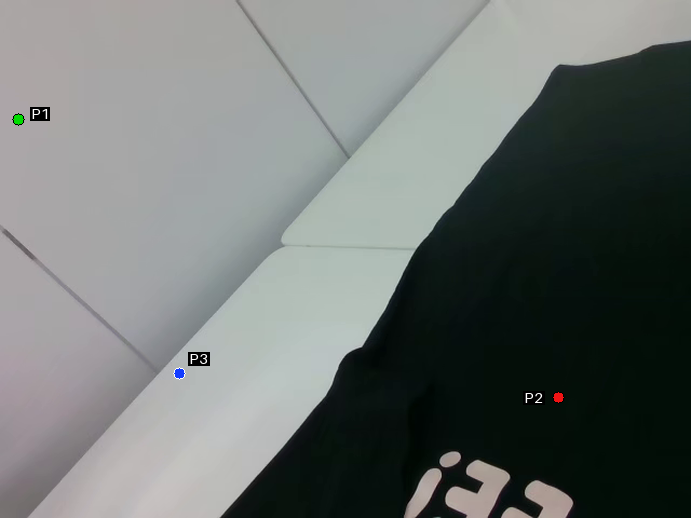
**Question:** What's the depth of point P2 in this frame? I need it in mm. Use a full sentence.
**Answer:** From the lens, point P2 is about 392 mm away.

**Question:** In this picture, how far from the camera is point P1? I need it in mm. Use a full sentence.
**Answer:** Seen from the camera, point P1 lies at a depth of 719 mm.

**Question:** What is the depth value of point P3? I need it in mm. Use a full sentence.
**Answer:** The z-distance from the camera to point P3 is 738 mm.

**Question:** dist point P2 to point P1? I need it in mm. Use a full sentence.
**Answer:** The estimated distance from point P1 to point P2 is 631 mm.

